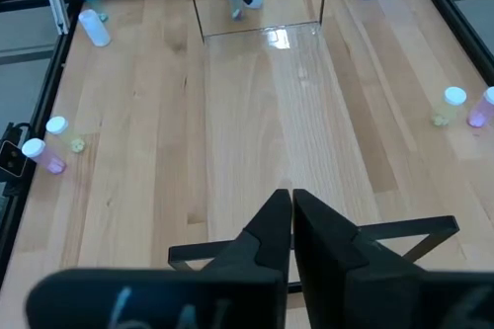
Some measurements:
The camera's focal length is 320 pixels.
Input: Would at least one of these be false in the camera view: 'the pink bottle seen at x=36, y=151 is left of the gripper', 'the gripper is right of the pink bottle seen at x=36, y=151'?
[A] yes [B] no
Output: [B] no
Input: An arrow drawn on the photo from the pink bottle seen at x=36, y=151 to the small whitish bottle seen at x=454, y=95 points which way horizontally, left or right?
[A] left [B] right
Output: [B] right
